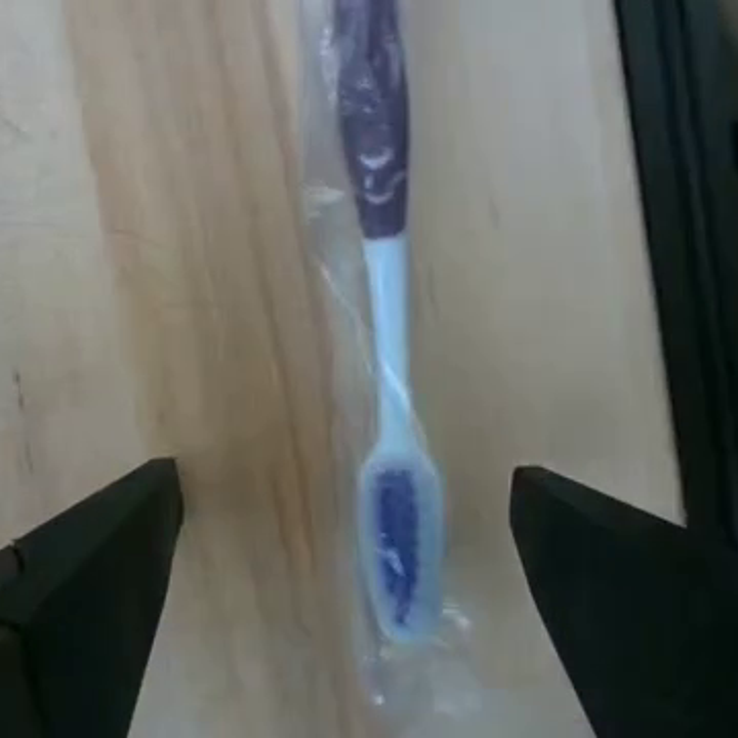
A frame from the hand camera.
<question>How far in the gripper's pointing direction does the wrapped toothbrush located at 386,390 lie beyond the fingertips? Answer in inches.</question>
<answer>0.4 in</answer>
